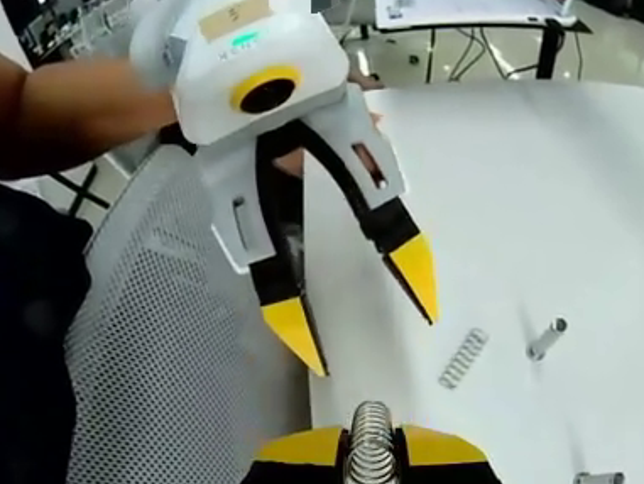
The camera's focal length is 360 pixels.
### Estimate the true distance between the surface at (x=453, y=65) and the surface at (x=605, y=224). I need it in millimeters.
My estimate is 2157 mm.

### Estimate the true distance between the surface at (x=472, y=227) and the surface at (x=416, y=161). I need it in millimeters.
My estimate is 114 mm.

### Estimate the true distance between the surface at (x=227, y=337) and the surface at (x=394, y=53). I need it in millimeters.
My estimate is 2489 mm.

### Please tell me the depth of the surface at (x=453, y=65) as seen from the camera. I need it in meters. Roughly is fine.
About 2.05 m from the camera.

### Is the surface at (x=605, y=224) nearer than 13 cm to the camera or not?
Nope

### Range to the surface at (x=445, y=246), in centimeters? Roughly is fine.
The camera is 33 cm from the surface at (x=445, y=246).

